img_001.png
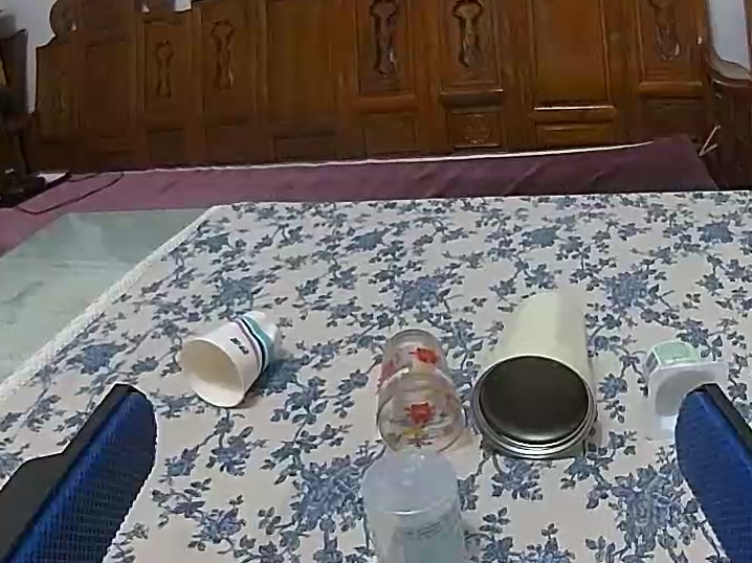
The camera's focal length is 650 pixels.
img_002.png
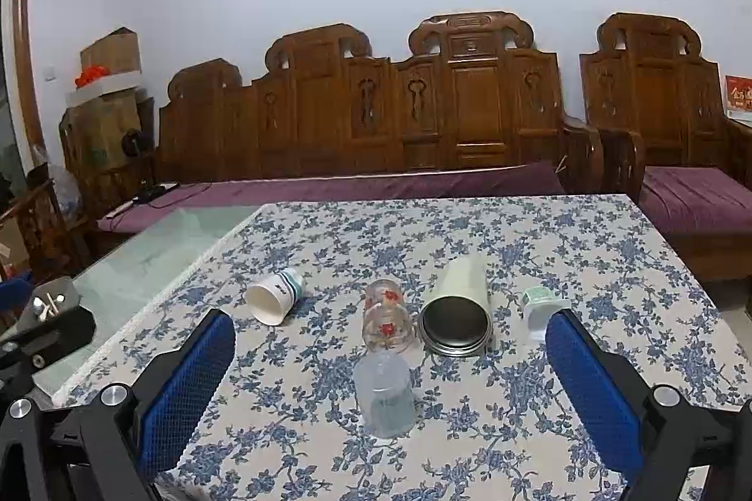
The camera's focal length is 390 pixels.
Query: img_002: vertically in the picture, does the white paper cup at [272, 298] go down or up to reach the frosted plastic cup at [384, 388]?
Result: down
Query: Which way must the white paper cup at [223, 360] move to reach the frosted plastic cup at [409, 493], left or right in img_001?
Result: right
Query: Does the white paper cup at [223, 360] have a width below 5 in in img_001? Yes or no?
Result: Yes.
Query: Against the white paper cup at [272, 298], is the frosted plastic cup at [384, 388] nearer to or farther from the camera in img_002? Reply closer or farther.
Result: closer
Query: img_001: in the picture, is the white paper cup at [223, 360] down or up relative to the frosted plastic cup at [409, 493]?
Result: up
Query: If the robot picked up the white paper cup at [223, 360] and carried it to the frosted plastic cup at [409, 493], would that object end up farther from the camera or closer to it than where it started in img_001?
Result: closer
